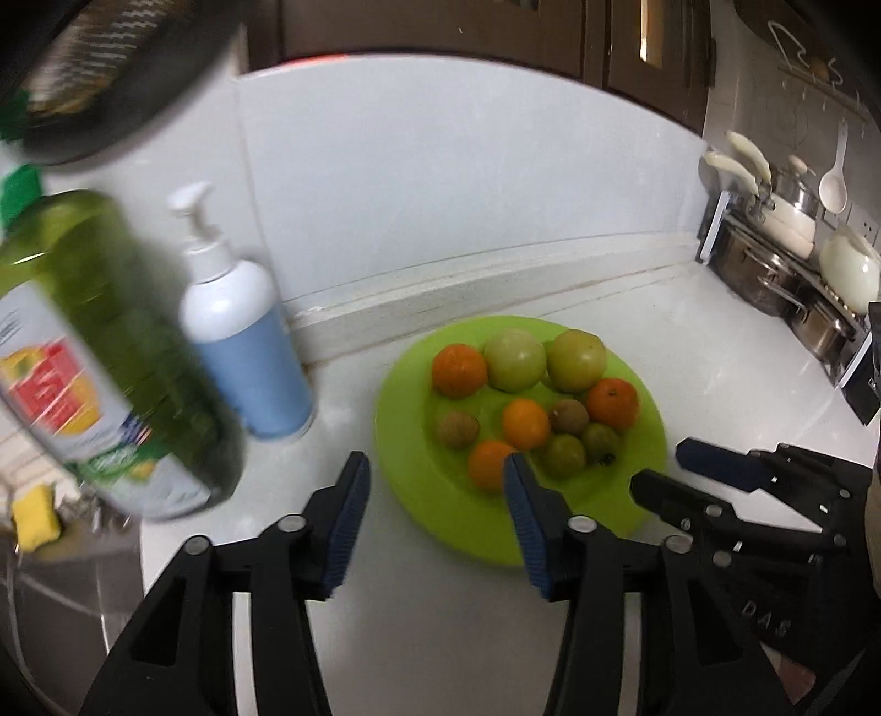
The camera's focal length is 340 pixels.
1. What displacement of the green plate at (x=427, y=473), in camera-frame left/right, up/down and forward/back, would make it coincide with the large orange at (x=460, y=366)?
23 mm to the right, 68 mm up and 33 mm forward
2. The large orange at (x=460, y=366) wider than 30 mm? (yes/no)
yes
